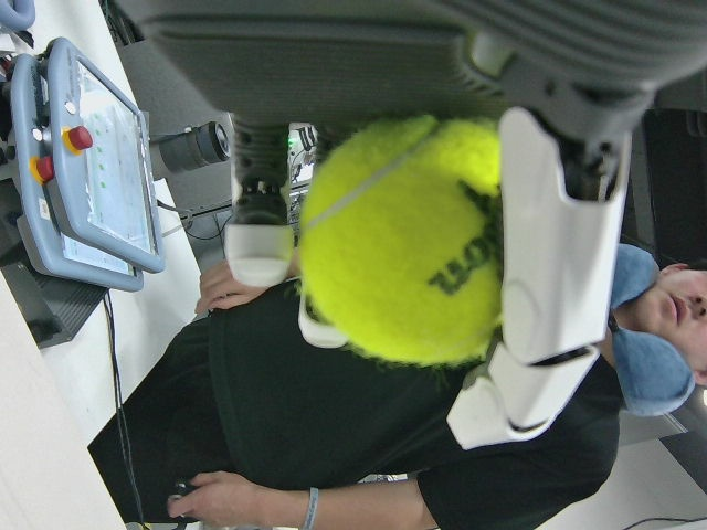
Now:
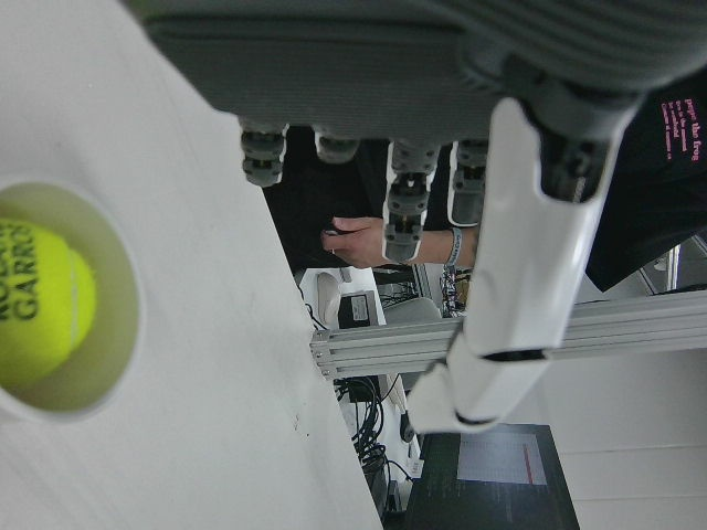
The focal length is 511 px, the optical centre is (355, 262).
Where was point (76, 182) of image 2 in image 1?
out of view
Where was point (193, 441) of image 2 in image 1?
out of view
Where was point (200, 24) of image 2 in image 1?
on the gripper
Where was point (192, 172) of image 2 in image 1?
out of view
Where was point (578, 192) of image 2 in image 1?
on the gripper
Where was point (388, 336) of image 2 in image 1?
out of view
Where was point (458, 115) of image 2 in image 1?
on the gripper
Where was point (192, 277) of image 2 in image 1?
out of view
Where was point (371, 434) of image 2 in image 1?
out of view
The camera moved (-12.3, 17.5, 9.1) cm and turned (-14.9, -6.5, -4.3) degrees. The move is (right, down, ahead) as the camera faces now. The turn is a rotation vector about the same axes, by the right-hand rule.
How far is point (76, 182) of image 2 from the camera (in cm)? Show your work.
Same point in image 1: out of view, so can't triangulate
Depth ≈ 32.5 cm
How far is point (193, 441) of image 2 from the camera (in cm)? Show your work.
Same point in image 1: out of view, so can't triangulate
Depth ≈ 40.3 cm
